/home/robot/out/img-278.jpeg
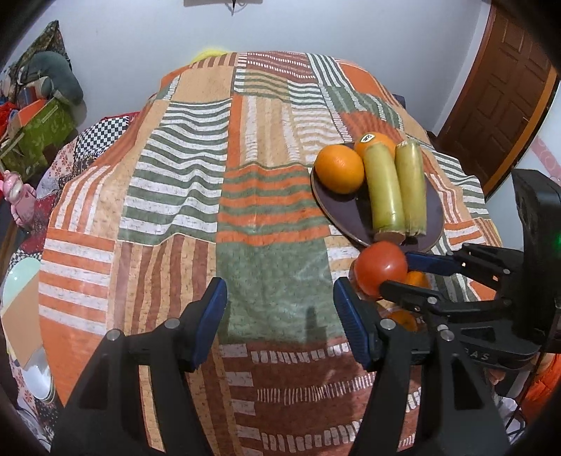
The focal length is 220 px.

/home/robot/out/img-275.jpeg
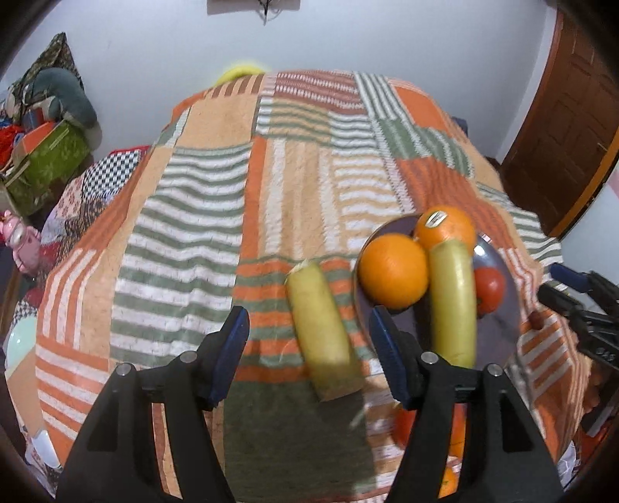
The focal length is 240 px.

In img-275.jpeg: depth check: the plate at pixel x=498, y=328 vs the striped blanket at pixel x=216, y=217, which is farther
striped blanket
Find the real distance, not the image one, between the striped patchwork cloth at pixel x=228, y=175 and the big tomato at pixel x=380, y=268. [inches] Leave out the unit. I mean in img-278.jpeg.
8
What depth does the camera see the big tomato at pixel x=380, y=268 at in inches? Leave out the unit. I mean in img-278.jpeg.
6
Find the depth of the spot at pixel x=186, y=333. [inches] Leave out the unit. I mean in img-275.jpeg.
6
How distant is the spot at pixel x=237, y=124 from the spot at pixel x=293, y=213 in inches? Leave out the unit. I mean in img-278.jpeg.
7
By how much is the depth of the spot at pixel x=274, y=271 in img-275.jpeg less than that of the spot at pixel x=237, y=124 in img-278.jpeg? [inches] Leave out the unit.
4
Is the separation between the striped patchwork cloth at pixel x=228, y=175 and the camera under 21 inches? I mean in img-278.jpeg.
yes
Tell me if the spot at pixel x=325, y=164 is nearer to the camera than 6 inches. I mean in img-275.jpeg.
no
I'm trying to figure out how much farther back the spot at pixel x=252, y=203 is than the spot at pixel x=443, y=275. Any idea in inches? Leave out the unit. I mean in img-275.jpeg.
4
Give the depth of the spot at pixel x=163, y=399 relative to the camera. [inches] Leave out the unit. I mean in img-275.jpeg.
2
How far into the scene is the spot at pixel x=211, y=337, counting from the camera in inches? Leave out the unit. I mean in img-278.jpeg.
3
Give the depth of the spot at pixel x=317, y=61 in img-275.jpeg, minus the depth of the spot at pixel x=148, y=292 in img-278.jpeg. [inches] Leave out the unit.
29
